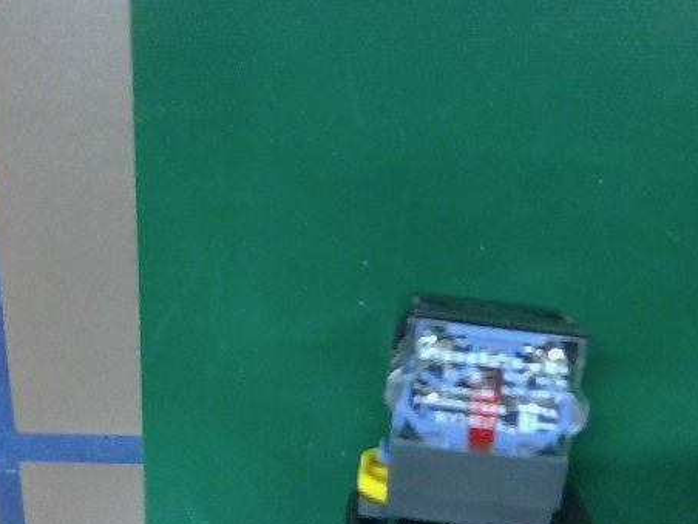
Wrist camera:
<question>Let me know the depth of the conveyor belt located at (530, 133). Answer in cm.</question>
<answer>14.3 centimeters</answer>
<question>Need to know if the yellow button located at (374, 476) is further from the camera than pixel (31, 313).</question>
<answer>no</answer>
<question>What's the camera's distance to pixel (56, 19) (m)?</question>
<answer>0.220 meters</answer>
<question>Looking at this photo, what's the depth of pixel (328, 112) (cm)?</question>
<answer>14.5 centimeters</answer>
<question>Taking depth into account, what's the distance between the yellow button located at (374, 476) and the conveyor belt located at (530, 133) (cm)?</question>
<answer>7.4 centimeters</answer>
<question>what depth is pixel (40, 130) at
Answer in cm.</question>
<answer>22.6 centimeters</answer>
